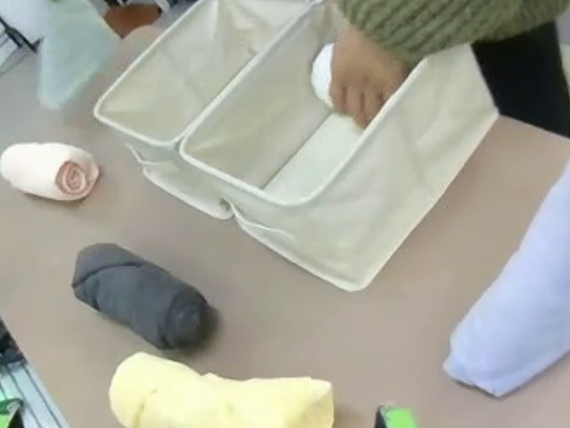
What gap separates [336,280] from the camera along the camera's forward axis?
25.58 inches

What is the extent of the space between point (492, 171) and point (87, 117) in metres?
0.771

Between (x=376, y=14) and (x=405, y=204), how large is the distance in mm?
191

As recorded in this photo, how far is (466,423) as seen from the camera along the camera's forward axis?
0.507 metres

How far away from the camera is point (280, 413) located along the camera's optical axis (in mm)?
498

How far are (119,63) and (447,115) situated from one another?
2.639ft

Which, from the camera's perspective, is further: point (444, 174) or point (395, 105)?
point (444, 174)

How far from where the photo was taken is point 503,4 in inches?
20.87

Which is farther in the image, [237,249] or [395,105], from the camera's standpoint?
[237,249]

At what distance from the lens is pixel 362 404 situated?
1.839 ft

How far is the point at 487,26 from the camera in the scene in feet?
1.797

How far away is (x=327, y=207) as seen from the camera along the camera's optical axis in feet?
1.835

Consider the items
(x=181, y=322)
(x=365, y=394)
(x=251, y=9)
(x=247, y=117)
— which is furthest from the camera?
(x=251, y=9)

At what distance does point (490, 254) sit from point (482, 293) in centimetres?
4.3

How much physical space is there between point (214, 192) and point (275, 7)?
0.292m

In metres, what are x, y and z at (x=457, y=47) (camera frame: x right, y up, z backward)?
(0.179, 0.168, -0.613)

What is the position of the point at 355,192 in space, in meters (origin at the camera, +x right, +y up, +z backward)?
(0.065, 0.020, -0.573)

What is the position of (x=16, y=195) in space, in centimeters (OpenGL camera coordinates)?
(-49.0, 3.8, -108.4)

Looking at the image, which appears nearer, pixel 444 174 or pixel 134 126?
pixel 444 174

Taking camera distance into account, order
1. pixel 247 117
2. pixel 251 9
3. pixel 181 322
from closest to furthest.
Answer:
pixel 181 322
pixel 247 117
pixel 251 9

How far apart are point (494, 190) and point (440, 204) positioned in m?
0.060

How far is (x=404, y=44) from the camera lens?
56.2 centimetres

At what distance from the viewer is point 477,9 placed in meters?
0.528
